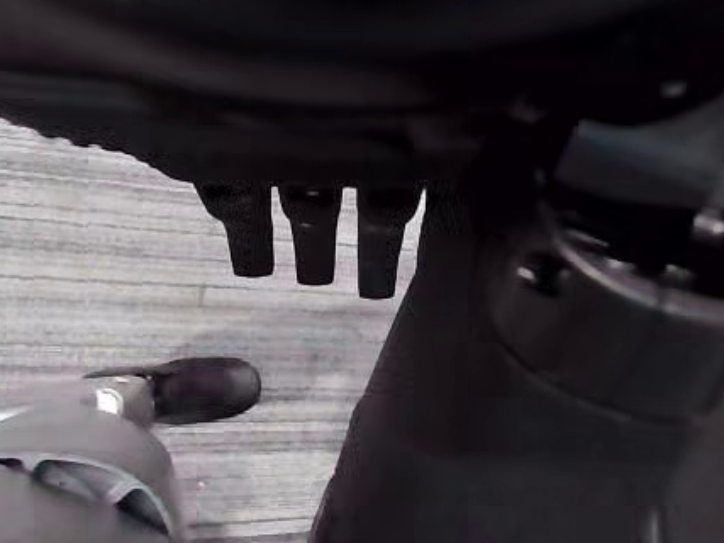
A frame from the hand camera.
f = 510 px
Question: Give me the range from the camera to pixel <278, 363>. Answer in a sentence.
Answer: Along the camera's viewing axis, pixel <278, 363> is 66.1 centimetres out.

Question: Measure how much further back pixel <185, 248> is relative to pixel <460, 504>. Answer in a sentence.
Answer: Measured from the camera, pixel <185, 248> sits behind pixel <460, 504> by 58.8 centimetres.

Question: Range to pixel <306, 487>? Answer in a sentence.
Answer: The depth at pixel <306, 487> is 65.1 centimetres.

Question: Let me know the depth of pixel <641, 294>. Answer in a sentence.
Answer: The picture puts pixel <641, 294> at a depth of 4.9 centimetres.

Question: Tell me how far into the scene pixel <156, 304> sits, measured from the camera. Answer in a sentence.
Answer: The camera is separated from pixel <156, 304> by 63.7 centimetres.

Question: What depth does the camera see pixel <402, 7> at? Answer in a sentence.
Answer: Judging by eye, pixel <402, 7> is 5.2 centimetres from the camera.

